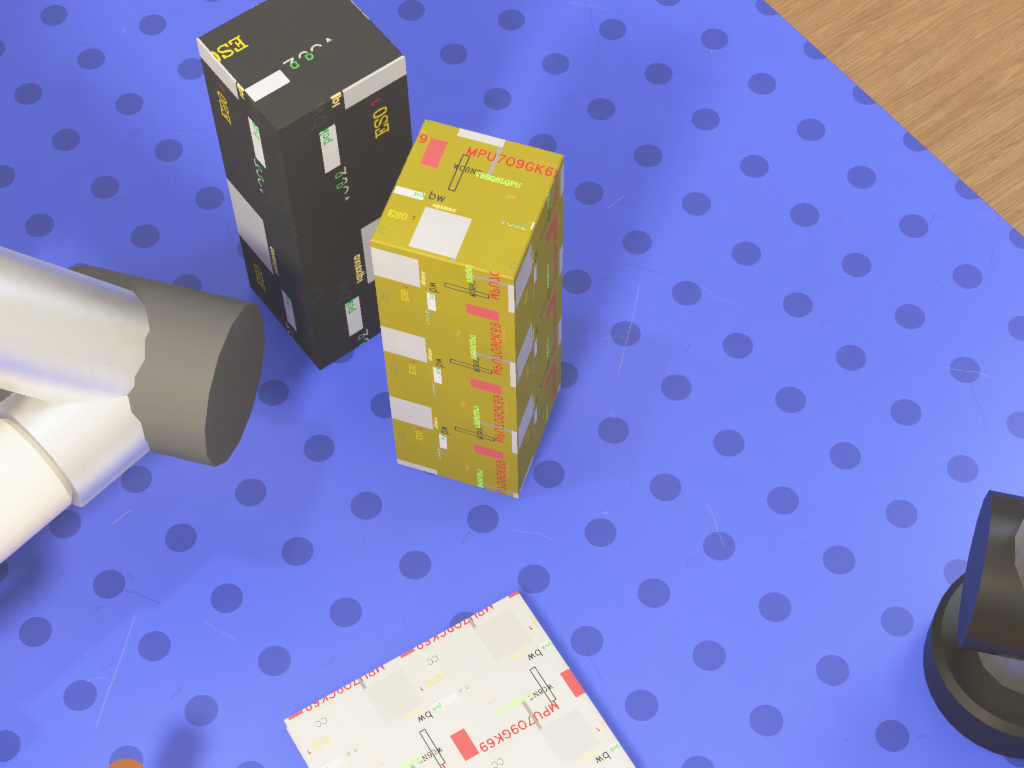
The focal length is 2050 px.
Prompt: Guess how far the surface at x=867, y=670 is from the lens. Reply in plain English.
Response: The surface at x=867, y=670 sits 104.8 centimeters from the camera.

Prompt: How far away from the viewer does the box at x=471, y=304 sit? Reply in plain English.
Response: Along the camera's viewing axis, the box at x=471, y=304 is 95.1 centimeters out.

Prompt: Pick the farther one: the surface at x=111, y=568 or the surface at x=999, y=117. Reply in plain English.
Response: Given the surface at x=111, y=568 and the surface at x=999, y=117, the farther one from the lens is the surface at x=999, y=117.

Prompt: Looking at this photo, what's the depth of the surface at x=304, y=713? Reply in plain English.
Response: The z-distance from the camera to the surface at x=304, y=713 is 102.7 centimeters.

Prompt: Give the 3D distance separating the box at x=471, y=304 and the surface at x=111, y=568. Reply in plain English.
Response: The estimated distance from the surface at x=111, y=568 to the box at x=471, y=304 is 26.9 centimeters.

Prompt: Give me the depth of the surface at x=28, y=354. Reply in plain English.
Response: Looking through the camera, the surface at x=28, y=354 is about 91.5 centimeters away.

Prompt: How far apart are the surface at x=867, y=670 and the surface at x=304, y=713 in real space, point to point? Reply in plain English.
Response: The distance from the surface at x=867, y=670 to the surface at x=304, y=713 is 28.6 centimeters.

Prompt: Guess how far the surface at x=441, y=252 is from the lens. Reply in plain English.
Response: The camera depth at the surface at x=441, y=252 is 92.9 centimeters.

